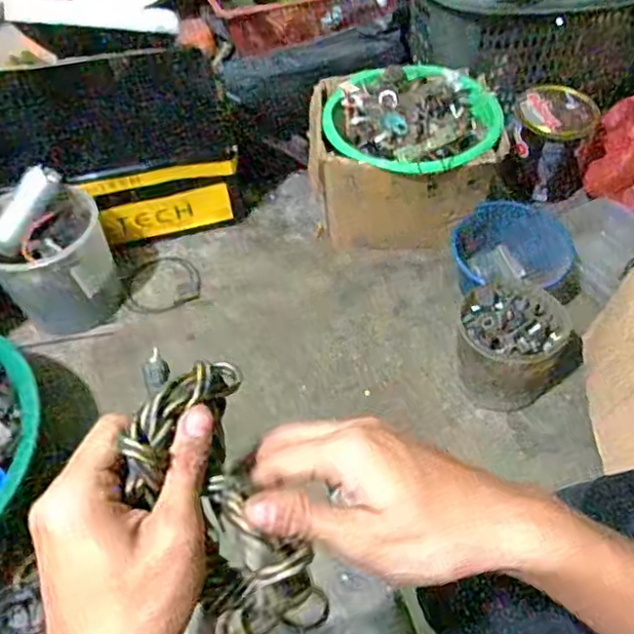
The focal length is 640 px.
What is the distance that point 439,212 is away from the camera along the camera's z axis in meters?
1.021

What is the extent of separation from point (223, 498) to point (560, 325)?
658mm

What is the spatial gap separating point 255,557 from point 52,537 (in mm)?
86

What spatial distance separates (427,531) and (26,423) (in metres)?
0.675

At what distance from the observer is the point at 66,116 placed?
3.127ft

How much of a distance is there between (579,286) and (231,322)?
0.559m

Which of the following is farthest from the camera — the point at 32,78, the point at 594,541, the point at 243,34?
the point at 243,34

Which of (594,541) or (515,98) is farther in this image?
(515,98)

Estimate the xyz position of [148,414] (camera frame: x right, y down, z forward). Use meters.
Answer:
(-0.076, 0.045, 0.307)

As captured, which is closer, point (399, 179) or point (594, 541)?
point (594, 541)

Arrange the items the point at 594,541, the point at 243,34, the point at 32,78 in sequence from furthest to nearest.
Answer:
the point at 243,34 > the point at 32,78 > the point at 594,541

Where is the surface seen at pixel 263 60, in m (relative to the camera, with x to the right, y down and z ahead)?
(-0.089, -0.440, 1.093)

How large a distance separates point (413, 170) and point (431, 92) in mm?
150

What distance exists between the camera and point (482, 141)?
0.934m

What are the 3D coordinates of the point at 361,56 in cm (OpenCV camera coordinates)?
(8.1, -46.4, 111.7)

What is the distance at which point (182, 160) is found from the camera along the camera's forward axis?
1.056 meters

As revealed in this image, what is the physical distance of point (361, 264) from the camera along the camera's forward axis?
42.71 inches

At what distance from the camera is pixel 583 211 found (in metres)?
1.085

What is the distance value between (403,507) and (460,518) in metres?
0.026

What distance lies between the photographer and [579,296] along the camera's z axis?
3.241 feet

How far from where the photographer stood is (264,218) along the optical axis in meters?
1.157

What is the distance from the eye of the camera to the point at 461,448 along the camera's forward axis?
0.874 meters
